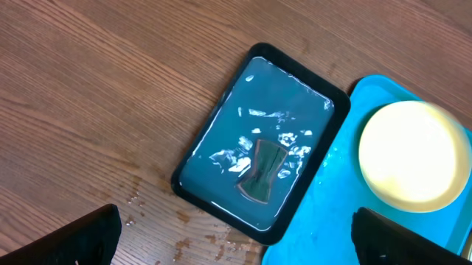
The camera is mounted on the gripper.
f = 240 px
In the wrist camera's image, what's the vertical gap between the turquoise tray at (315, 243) and the gripper's pointing direction (mm)?
The end-effector-frame vertical offset from the gripper line to the turquoise tray comes out to 265 mm down.
How far in front of the tool tip does the turquoise tray sit along the gripper's pointing direction, ignoring sideways offset (mm)?
Measured along the approach axis, the fingertips are short of the turquoise tray by 202 mm.
The turquoise tray sideways from the fingers: how far (mm)?
The lateral move that lines the hand up with the turquoise tray is 129 mm right.
